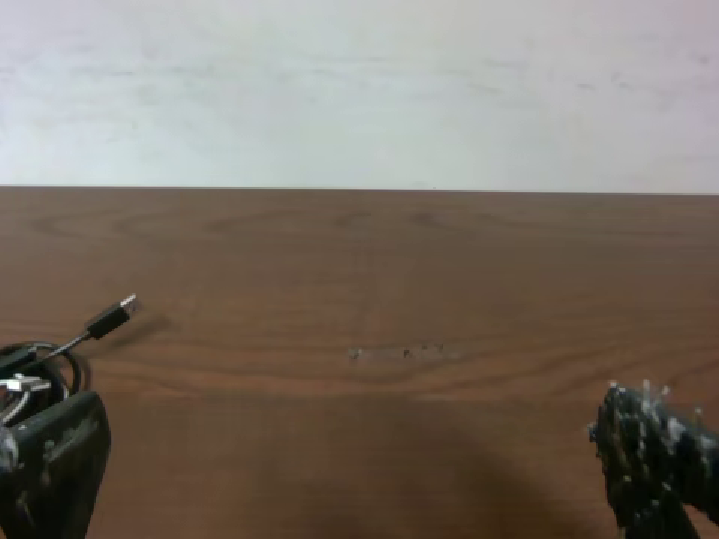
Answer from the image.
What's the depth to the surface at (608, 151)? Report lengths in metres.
0.588 metres.
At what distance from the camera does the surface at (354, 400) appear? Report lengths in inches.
12.6 inches.
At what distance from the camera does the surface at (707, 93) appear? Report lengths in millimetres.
554 millimetres.
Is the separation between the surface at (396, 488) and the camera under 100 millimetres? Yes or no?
No.
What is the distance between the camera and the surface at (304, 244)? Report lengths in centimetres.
49.2 centimetres.
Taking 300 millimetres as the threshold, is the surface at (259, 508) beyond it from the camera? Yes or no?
No.
